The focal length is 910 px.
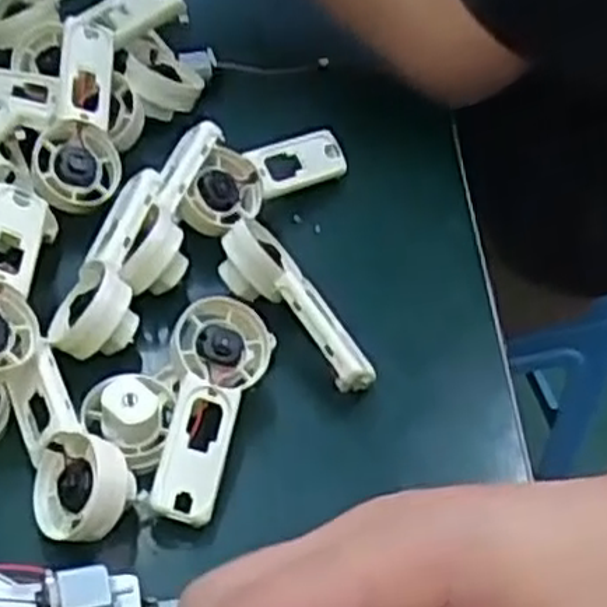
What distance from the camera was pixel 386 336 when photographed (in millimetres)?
407

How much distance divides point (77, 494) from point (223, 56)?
26.8cm

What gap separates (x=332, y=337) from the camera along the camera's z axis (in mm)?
386

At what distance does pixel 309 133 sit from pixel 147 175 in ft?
0.30

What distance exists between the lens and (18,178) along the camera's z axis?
1.442ft

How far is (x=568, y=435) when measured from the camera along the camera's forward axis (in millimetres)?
994

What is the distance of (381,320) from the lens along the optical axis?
41.1 cm

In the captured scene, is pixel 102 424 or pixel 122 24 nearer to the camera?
pixel 102 424

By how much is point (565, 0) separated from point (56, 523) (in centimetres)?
34.0

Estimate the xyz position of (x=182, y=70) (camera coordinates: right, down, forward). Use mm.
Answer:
(-64, -120, 500)

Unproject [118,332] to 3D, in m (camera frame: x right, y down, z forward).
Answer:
(-0.078, 0.013, 0.384)

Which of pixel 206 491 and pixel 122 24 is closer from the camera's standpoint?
pixel 206 491

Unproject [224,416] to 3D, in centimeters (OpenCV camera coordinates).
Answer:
(-3.2, 4.5, 36.0)

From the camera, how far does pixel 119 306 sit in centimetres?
38.4

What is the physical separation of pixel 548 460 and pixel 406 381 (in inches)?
25.94

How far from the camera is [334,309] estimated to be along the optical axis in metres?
0.40

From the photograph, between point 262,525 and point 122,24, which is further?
point 122,24

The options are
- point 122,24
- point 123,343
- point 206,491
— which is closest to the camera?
point 206,491

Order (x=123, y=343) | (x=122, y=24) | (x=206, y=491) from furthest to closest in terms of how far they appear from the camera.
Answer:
(x=122, y=24)
(x=123, y=343)
(x=206, y=491)

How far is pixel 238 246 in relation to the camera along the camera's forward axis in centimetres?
39.8

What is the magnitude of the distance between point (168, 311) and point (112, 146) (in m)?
0.08

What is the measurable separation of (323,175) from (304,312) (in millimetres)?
100

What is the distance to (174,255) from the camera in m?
0.41
